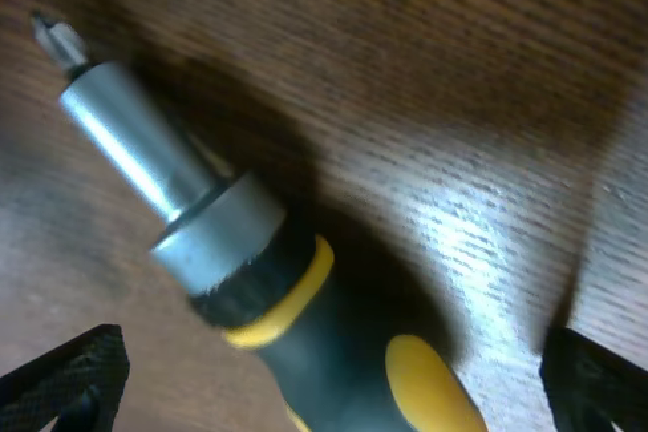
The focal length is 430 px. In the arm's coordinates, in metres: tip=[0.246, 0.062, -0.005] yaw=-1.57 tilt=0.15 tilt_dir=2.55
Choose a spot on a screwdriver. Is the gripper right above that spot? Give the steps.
Screwdriver: pixel (365, 379)
Where the gripper would land: (336, 317)
Gap right in the picture ≈ 0.008 m
Gap up in the picture ≈ 0.014 m (measured in the arm's xy plane; from this camera angle, the point appears below the landing spot)
Picture right, in the arm's axes = (cos(yaw), sin(yaw)) = (cos(-1.57), sin(-1.57)) = (0.001, -1.000)
Picture up, in the arm's axes = (-sin(yaw), cos(yaw)) = (1.000, 0.001)
Move = gap right × picture right + gap up × picture up = 0.008 × (0.001, -1.000) + 0.014 × (1.000, 0.001) = (0.014, -0.008) m
New position = tip + move = (0.246, 0.062) + (0.014, -0.008) = (0.260, 0.054) m
Distance to move = √(0.014² + (-0.008)²) = 0.016 m
Lined up (within 0.02 m)? 0.016 < 0.02, so yes
